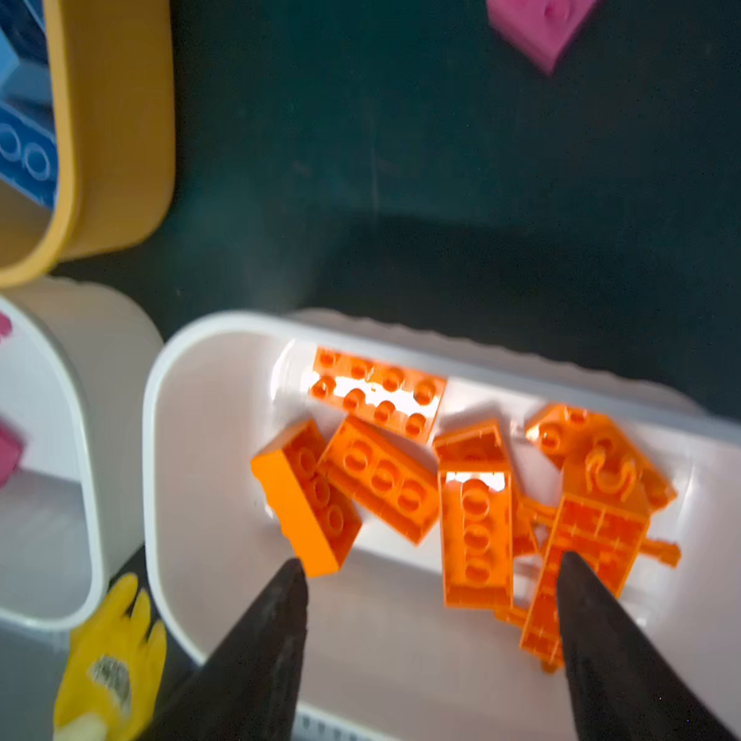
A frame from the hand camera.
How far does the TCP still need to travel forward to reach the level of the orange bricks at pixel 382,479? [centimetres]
9.0
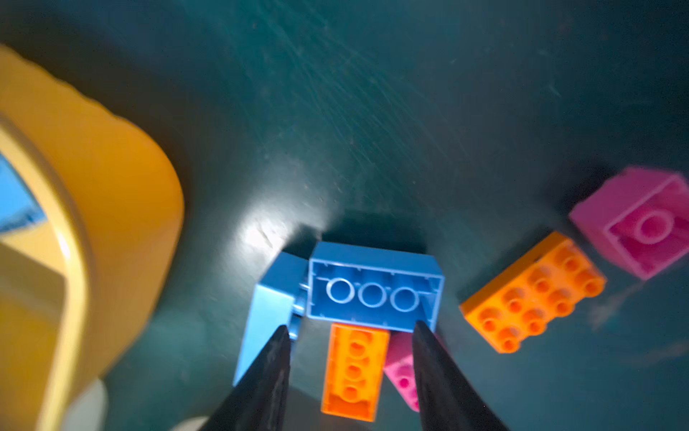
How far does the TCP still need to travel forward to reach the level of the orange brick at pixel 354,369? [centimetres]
2.7
